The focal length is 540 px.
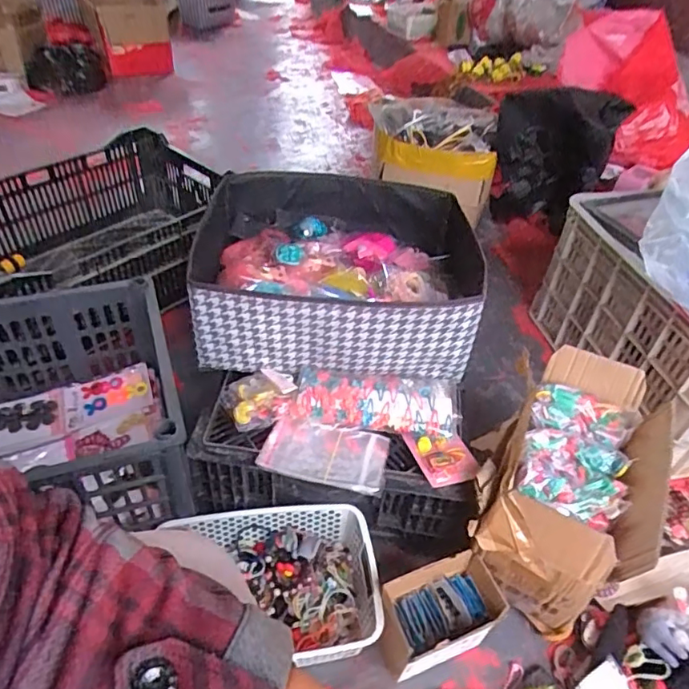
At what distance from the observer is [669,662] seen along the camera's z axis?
2.295 ft

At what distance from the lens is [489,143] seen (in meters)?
1.323

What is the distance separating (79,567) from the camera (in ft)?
0.820

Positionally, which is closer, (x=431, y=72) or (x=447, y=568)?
(x=447, y=568)

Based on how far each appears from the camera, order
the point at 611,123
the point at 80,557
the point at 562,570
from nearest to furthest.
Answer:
the point at 80,557 → the point at 562,570 → the point at 611,123

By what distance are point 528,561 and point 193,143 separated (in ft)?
6.167

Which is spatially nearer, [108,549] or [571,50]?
[108,549]

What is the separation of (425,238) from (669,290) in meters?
0.399

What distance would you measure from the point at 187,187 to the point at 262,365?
84.3 cm

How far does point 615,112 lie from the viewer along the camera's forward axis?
49.96 inches

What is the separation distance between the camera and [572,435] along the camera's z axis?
30.10 inches

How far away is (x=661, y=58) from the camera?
1.365 metres

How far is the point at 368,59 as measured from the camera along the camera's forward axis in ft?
8.056

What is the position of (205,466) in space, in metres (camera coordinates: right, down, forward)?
(-0.193, 0.169, 0.745)

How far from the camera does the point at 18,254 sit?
132.9cm

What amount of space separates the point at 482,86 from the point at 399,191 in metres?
1.224

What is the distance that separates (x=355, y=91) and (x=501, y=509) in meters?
2.043

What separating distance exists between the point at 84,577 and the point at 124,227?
142.9cm

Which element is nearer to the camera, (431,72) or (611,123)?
(611,123)

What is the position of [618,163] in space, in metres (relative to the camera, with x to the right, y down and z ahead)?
(0.712, -0.470, 1.400)

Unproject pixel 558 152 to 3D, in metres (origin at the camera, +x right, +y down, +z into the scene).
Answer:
(0.540, -0.485, 1.361)

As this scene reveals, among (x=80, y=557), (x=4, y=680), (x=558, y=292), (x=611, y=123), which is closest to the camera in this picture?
(x=4, y=680)

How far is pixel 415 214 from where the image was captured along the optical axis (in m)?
0.970
